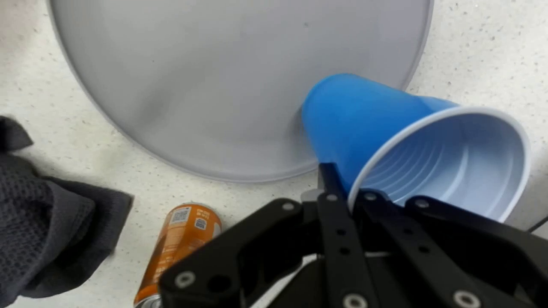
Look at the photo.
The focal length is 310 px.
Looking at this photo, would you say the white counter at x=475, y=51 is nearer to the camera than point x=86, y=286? Yes.
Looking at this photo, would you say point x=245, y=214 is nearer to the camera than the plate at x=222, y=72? No.
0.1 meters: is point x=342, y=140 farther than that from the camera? Yes.
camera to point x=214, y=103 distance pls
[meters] Approximately 0.260 meters.
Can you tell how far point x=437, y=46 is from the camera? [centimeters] Approximately 25.4 centimeters.
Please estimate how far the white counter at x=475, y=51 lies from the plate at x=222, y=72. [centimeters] Approximately 20.8 centimeters.
